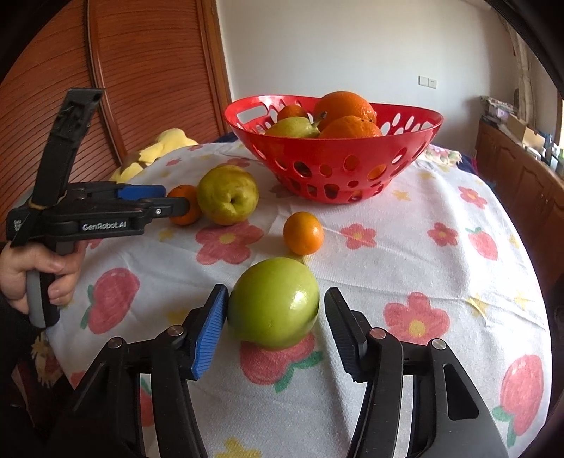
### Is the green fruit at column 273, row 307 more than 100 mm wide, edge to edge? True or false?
False.

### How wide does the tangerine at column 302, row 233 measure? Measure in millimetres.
roughly 31 mm

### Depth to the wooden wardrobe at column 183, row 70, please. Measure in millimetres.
I'd estimate 808 mm.

